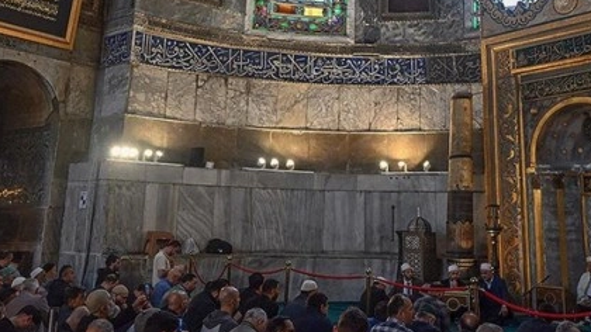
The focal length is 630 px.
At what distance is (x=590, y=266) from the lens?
7.39m

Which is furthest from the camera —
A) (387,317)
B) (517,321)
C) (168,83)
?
(168,83)

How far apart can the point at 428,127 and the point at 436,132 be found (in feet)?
0.56

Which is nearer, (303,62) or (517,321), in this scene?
(517,321)

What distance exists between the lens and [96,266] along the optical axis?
8.88m

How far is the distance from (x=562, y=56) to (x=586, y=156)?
1.46 m

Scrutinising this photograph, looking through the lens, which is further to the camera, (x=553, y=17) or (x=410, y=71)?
(x=410, y=71)

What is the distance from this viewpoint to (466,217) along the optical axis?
8689 mm

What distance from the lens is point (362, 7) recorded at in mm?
10881

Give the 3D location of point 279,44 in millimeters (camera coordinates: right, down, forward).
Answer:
(-264, -2046, 10486)

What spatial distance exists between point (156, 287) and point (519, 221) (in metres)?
5.02

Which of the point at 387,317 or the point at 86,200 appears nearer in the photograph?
the point at 387,317

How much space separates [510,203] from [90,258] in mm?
5879

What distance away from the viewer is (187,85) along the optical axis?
9916 mm

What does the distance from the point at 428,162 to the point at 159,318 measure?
7523mm

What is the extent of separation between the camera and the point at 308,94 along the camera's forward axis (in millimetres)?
10517

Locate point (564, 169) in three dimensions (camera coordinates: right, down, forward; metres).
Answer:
(3.79, 0.05, 8.61)

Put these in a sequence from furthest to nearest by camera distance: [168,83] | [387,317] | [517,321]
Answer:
1. [168,83]
2. [517,321]
3. [387,317]

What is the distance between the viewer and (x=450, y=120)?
30.2 ft

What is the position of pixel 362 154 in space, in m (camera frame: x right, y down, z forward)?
(1.12, -0.20, 10.43)

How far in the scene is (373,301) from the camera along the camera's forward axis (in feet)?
22.0

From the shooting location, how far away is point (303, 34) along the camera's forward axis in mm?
10805

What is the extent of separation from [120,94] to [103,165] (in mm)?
1152
